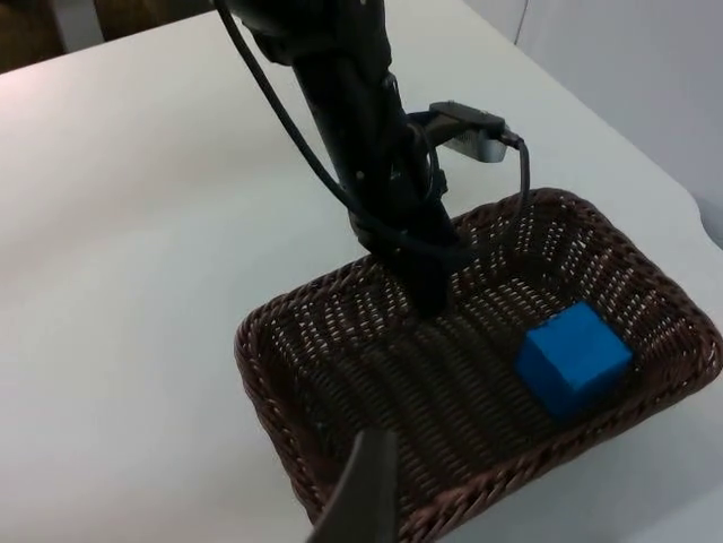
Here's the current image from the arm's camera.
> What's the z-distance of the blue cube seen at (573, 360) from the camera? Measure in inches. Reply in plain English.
18.4in.
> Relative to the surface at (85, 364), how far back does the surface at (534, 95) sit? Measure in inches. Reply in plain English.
Around 8.5in deeper.
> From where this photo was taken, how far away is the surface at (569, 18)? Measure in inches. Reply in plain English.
It's roughly 28.1in from the lens.
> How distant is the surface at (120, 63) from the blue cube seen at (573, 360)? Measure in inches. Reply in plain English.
I'd say 21.3in.
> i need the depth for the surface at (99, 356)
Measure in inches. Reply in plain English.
Around 20.6in.
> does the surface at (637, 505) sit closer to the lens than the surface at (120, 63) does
Yep
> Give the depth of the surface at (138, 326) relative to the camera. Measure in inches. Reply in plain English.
Around 21.2in.
